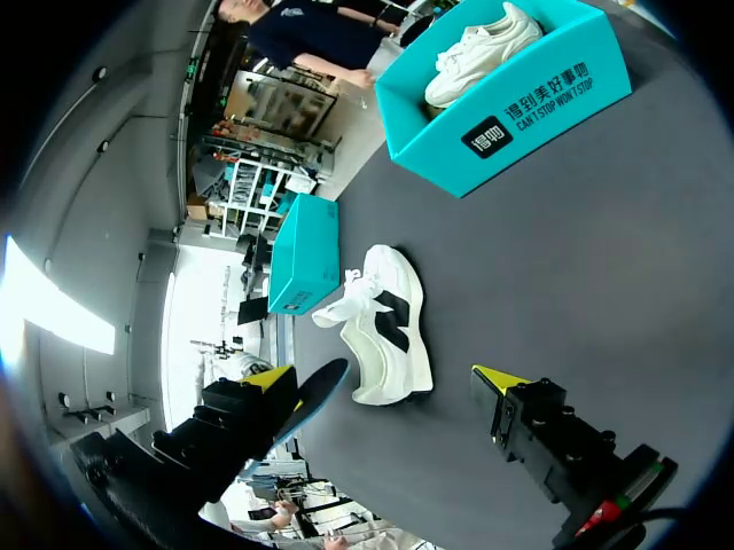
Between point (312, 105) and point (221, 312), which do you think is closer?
point (221, 312)

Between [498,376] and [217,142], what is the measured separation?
12.170 feet

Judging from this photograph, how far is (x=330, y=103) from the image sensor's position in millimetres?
4145

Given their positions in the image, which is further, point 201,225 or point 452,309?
point 201,225

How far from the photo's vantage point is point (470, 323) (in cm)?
32.4

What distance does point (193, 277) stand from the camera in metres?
3.60

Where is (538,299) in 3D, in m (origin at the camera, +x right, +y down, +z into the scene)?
(0.184, 0.021, 0.248)

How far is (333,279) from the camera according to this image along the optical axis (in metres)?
0.67

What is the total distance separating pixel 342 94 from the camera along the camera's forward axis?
3.80m

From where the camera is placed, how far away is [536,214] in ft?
0.85

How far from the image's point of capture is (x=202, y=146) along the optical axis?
2327mm

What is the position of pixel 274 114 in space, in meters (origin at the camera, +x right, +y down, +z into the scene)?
(-2.400, -3.659, 3.900)

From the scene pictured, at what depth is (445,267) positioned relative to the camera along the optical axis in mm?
376

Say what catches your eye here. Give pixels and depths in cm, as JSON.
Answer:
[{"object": "shoe", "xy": [391, 325], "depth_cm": 36.8}]

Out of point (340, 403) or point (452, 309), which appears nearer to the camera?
point (452, 309)

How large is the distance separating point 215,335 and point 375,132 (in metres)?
4.16

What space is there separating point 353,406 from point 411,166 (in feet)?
1.76

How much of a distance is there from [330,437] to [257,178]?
3.56 m
